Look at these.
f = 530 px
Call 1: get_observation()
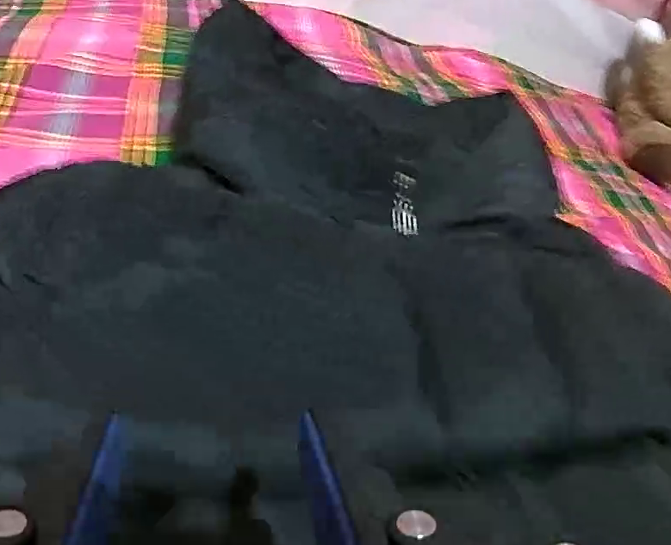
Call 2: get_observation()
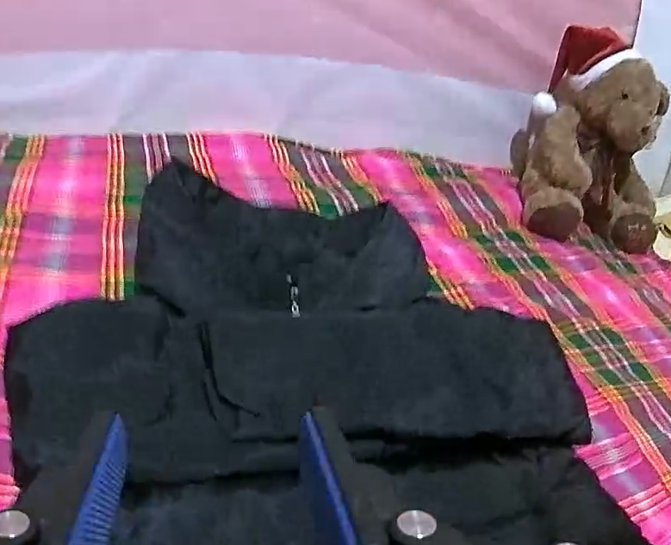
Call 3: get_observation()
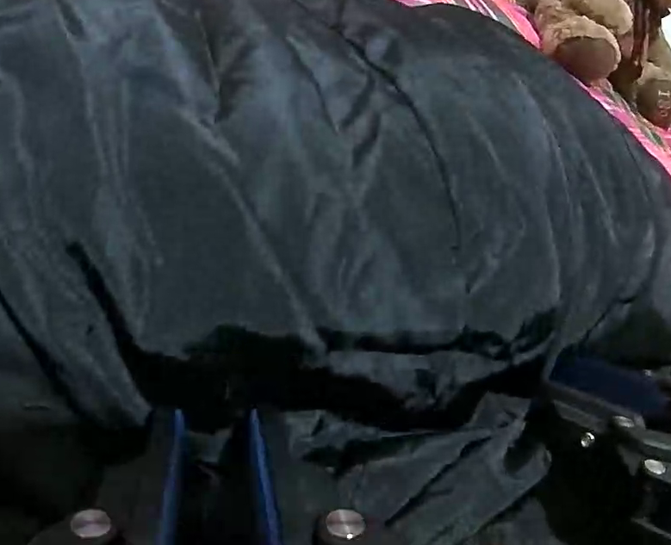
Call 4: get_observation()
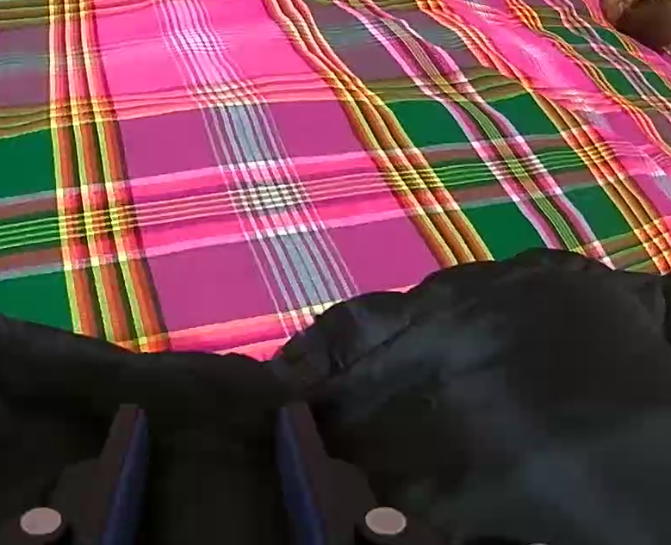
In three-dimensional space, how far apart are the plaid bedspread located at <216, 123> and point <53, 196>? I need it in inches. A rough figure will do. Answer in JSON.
{"estimate_in": 3}
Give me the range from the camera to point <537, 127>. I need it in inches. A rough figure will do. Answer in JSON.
{"estimate_in": 12}
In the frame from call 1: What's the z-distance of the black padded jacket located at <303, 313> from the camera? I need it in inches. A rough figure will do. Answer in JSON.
{"estimate_in": 9}
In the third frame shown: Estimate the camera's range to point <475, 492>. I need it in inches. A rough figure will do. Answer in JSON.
{"estimate_in": 6}
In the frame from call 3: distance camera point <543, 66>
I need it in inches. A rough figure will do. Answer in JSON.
{"estimate_in": 9}
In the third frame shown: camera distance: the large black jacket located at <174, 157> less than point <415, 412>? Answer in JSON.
{"estimate": true}
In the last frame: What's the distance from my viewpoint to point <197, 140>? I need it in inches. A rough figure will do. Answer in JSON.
{"estimate_in": 9}
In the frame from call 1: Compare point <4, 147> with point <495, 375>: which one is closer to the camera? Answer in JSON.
{"estimate": "point <495, 375>"}
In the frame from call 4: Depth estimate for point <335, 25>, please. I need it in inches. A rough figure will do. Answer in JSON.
{"estimate_in": 13}
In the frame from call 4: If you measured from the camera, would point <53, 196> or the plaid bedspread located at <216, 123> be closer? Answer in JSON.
{"estimate": "point <53, 196>"}
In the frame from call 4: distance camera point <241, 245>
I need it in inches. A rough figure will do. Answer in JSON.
{"estimate_in": 8}
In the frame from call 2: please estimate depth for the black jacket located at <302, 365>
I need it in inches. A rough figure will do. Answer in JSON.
{"estimate_in": 16}
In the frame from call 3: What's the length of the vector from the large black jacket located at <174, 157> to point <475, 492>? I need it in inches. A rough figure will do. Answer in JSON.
{"estimate_in": 5}
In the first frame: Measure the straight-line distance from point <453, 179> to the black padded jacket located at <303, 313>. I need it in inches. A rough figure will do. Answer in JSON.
{"estimate_in": 7}
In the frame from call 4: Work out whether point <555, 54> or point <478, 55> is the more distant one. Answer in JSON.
{"estimate": "point <555, 54>"}
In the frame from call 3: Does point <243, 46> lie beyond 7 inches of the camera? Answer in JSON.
{"estimate": false}
